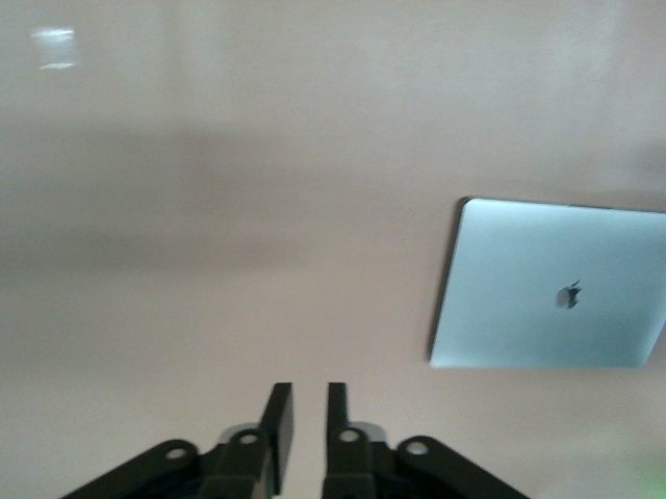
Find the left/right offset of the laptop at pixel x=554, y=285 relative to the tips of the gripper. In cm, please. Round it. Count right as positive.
27
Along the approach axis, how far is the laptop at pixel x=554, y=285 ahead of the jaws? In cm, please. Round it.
31
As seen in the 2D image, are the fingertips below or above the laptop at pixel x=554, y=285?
below
